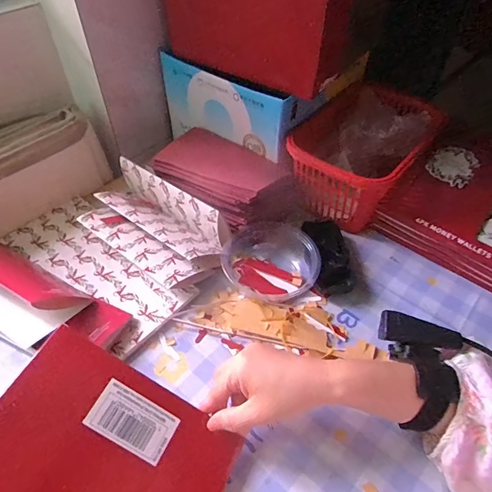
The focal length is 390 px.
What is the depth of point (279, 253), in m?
0.466
